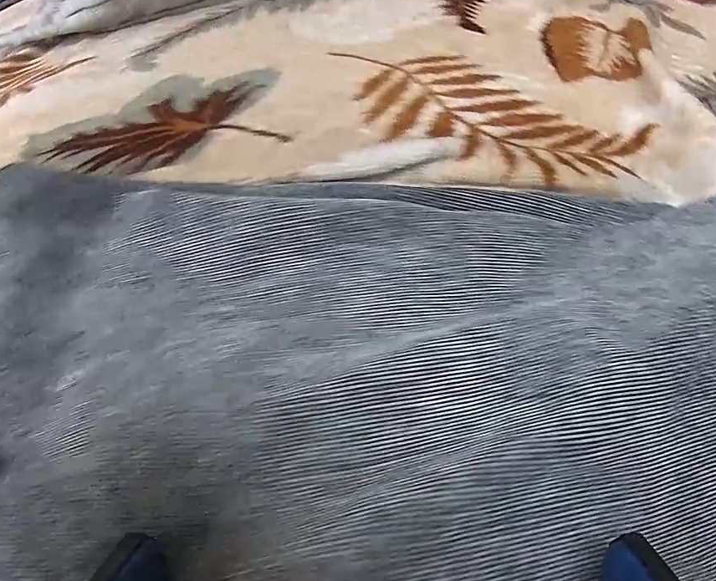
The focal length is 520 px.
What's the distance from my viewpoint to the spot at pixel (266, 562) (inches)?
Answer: 3.9 inches
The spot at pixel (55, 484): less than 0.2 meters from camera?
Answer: yes
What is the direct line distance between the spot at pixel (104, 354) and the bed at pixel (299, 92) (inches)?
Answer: 7.2 inches
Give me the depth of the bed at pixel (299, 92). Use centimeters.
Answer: 26.5 centimeters
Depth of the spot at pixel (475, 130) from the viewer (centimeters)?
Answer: 24.4 centimeters
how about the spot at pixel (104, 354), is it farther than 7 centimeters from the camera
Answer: yes
